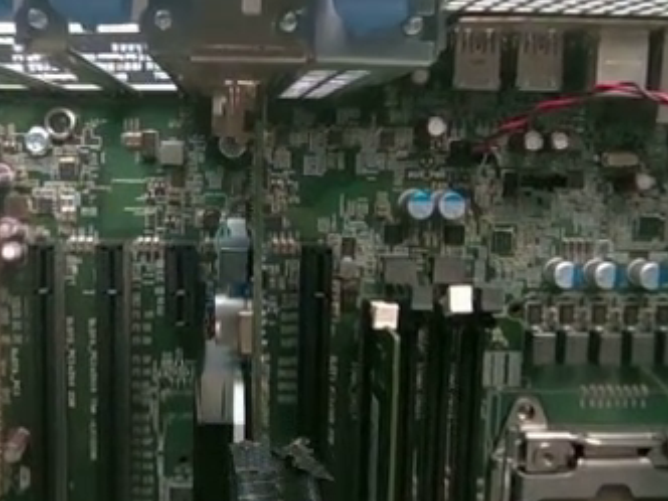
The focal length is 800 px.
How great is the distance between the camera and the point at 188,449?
245 millimetres

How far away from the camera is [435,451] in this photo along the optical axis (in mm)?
254

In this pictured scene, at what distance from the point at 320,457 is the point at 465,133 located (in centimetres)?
10.9

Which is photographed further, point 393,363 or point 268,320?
point 268,320

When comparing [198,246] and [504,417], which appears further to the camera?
[504,417]

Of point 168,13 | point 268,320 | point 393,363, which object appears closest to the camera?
point 168,13

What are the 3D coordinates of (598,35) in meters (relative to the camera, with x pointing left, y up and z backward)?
(-0.070, 0.058, -0.219)

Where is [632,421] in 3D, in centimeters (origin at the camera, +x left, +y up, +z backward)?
(-9.3, -5.4, -26.4)

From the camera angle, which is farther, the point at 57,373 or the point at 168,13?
the point at 57,373

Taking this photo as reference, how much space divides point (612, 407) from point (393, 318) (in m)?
0.08

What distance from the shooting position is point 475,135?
0.808ft

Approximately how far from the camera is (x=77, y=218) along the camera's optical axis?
0.23 meters

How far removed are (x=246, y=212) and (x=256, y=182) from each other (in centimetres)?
1.1

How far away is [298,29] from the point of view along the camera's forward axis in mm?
126

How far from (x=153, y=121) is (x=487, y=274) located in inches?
4.43

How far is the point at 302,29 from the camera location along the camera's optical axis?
0.13m

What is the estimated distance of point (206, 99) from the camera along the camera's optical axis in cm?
23.5

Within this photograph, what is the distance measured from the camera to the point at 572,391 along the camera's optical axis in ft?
0.85

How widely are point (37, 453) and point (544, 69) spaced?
0.19 m

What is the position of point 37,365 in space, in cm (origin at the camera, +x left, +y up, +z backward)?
(9.1, -3.5, -23.4)

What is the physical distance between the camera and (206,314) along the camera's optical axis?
24.2 centimetres

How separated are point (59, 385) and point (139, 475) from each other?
0.126ft

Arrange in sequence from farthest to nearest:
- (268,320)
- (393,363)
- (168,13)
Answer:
(268,320)
(393,363)
(168,13)
